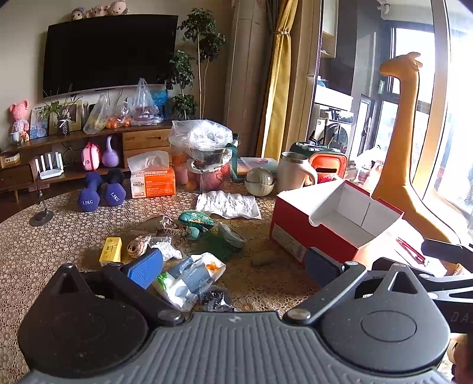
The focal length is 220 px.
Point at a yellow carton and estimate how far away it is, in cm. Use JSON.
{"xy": [112, 248], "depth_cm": 36.1}
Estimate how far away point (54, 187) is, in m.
1.407
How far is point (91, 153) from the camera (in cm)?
142.7
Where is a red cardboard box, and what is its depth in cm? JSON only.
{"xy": [334, 216], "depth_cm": 59.1}
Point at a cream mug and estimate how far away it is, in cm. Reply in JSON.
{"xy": [293, 167], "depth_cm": 62.9}
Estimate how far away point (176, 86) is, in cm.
171.3
